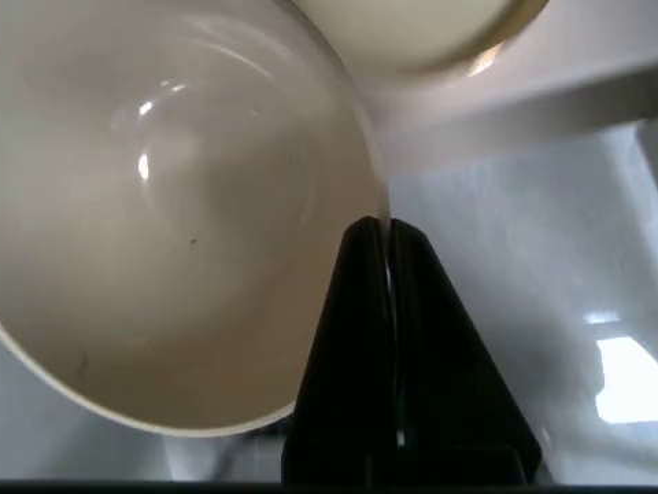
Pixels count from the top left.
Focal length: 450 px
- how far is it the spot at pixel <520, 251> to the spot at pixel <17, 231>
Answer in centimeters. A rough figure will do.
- 58 centimeters
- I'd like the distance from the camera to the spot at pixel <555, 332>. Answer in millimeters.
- 609 millimeters
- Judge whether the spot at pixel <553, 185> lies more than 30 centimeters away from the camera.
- yes
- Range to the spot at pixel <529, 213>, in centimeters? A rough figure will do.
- 60 centimeters
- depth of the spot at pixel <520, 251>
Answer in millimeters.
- 610 millimeters
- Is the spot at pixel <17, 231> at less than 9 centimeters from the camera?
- no
